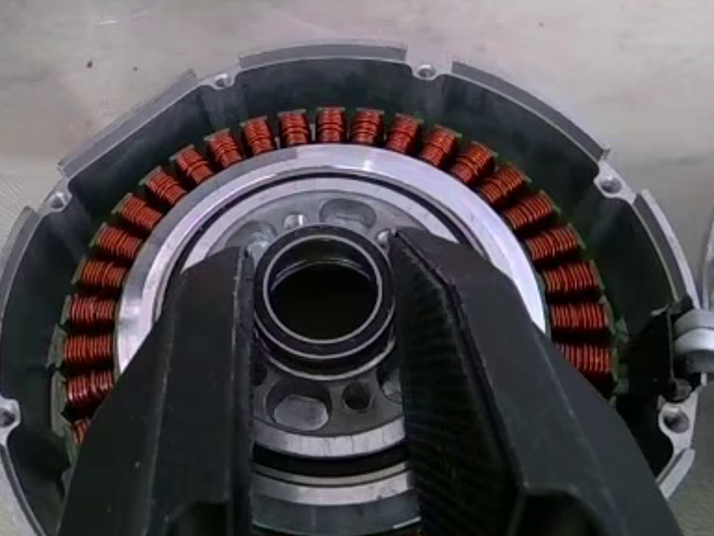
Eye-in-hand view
Operator: How far does the surface at (310, 234) lie from the point of view of this shot?
(A) 0.21 metres
(B) 0.11 metres
(C) 0.03 metres
(D) 0.05 metres
Robot: (B)
Operator: Compared with the surface at (412, 243), is the surface at (611, 284) farther from the camera?
(A) Yes
(B) No
Robot: (A)
Operator: How far off is the surface at (611, 284) from the surface at (310, 234)?
(A) 0.14 metres
(B) 0.08 metres
(C) 0.05 metres
Robot: (C)
Operator: Compared with the surface at (162, 321), is the surface at (108, 358) closer to the camera?
(A) Yes
(B) No
Robot: (B)
Operator: Is the surface at (269, 512) less than 0.056 metres from the camera?
(A) No
(B) Yes
Robot: (A)
Operator: Estimate the true distance between the surface at (269, 512) and the surface at (162, 321).
(A) 0.07 metres
(B) 0.15 metres
(C) 0.33 metres
(D) 0.03 metres
Robot: (D)
Operator: How far would I have to move to get from the surface at (412, 243) to the surface at (80, 275) in a straight line?
(A) 0.04 metres
(B) 0.05 metres
Robot: (B)
